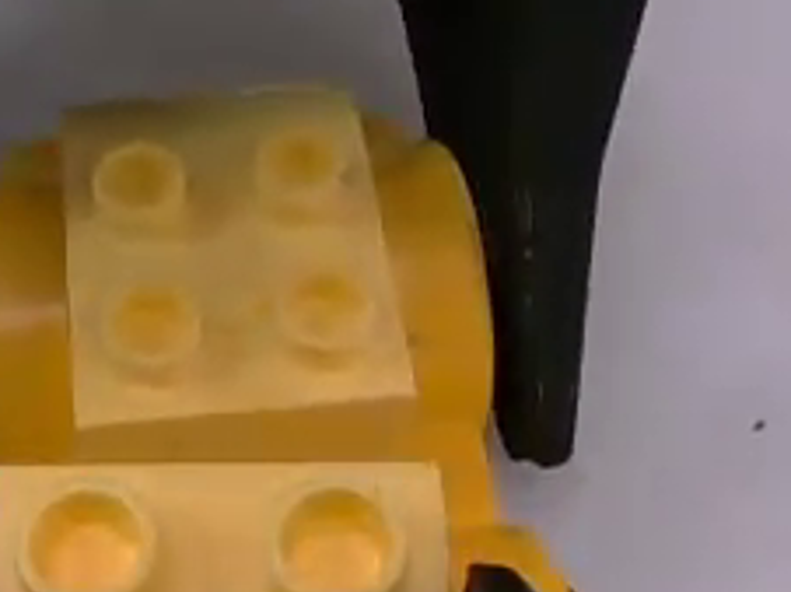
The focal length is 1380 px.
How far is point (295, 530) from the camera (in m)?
0.093
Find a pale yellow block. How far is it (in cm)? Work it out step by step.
Location: (225, 236)
Edge pixels: (66, 270), (388, 256)
Apparent span = sqrt((388 - 66)^2 + (270 - 256)^2) = 322 px
Actual span ≈ 3.0 cm
Distance = focal length * actual span / apparent span = 1380 * 3.0 / 322 = 12.9 cm
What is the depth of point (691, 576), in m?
0.154
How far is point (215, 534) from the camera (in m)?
0.093
